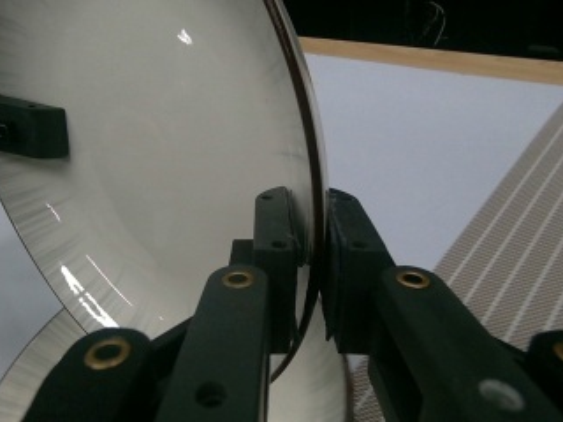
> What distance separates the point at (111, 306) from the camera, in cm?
18.2 centimetres from the camera.
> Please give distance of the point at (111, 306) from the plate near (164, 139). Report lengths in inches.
I get 3.4 inches.
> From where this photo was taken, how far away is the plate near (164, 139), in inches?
That's 6.1 inches.
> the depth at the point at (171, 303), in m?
That's 0.172 metres.
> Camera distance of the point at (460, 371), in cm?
Close to 4.8 centimetres.
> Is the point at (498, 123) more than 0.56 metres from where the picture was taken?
nope
